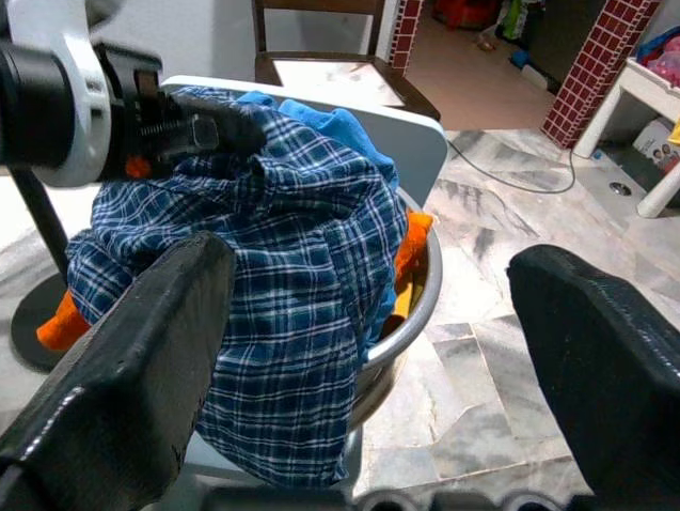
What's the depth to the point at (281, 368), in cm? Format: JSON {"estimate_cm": 27.4}
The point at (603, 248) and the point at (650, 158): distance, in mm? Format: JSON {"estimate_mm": 538}
